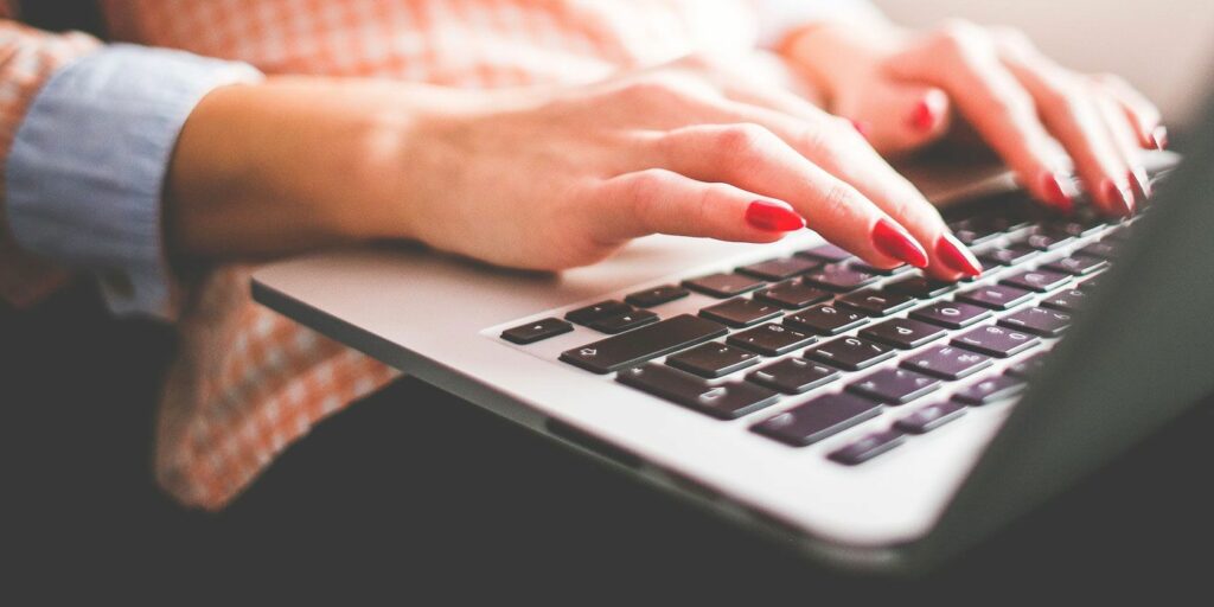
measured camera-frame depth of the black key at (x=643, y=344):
29 cm
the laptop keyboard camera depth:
30 cm
